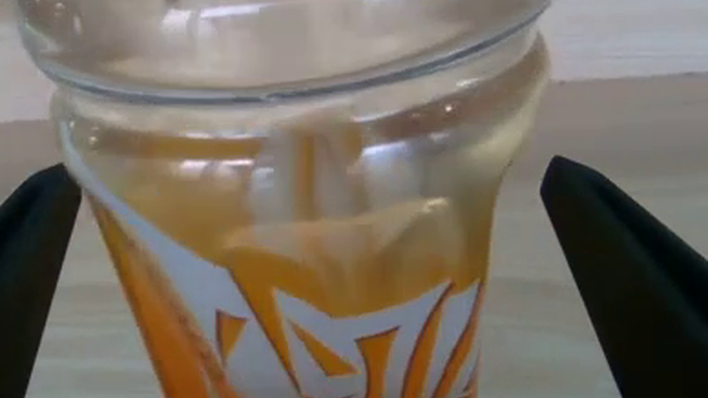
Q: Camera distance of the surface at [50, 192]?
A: 9.9 cm
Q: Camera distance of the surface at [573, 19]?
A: 42.6 cm
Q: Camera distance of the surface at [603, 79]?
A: 45.1 cm
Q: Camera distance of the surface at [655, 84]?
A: 43.7 cm
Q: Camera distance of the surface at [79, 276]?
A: 28.7 cm
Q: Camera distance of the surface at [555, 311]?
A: 25.4 cm
